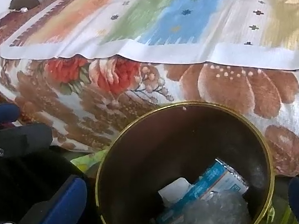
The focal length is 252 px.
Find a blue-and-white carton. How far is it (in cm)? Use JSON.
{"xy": [214, 176], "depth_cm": 44.8}
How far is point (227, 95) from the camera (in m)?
0.355
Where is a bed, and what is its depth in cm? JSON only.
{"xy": [271, 4], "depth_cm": 44.4}
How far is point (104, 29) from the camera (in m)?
0.513
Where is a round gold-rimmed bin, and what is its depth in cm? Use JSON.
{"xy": [264, 160], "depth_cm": 32.0}
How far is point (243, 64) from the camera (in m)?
0.343
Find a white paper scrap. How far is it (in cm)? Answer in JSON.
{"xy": [172, 191], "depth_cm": 49.1}
